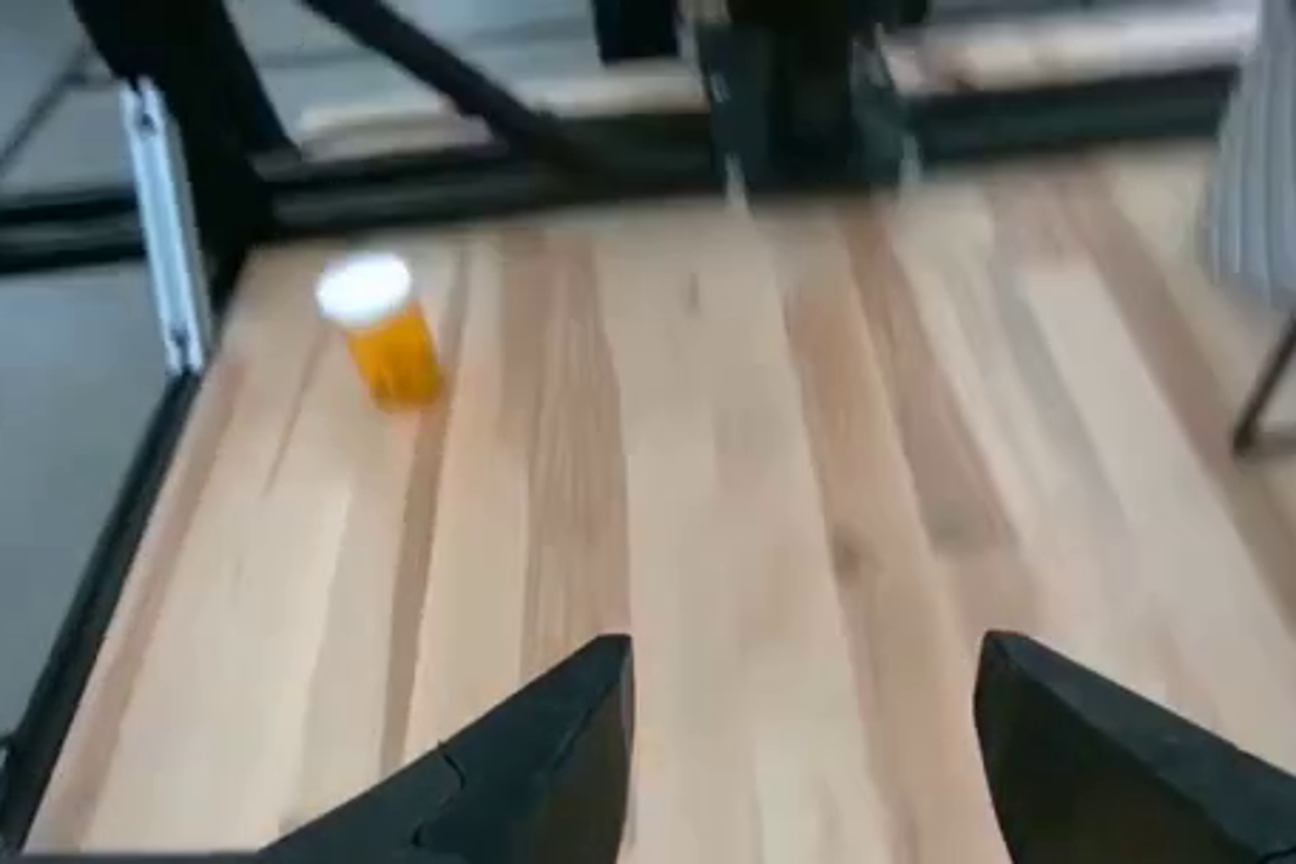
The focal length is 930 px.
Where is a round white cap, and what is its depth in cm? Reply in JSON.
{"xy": [365, 282], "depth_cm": 44.7}
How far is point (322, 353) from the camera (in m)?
0.512
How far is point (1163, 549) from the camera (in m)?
0.393
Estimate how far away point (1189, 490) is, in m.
0.412
